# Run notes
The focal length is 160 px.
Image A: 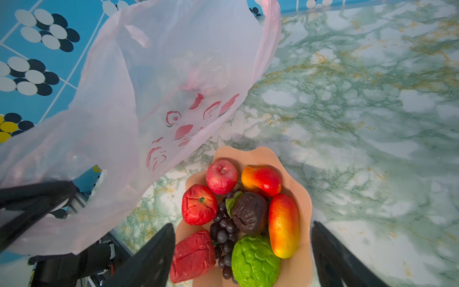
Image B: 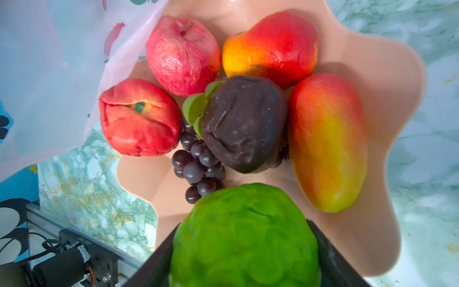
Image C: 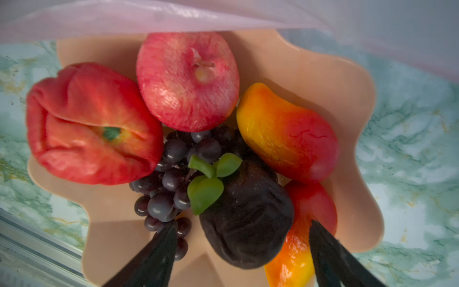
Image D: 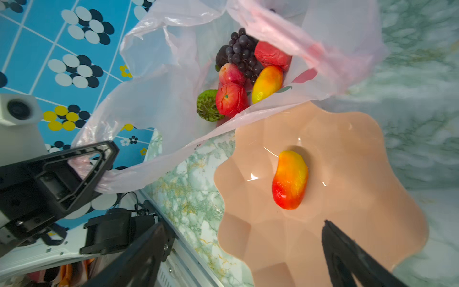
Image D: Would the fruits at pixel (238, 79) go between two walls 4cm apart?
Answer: No.
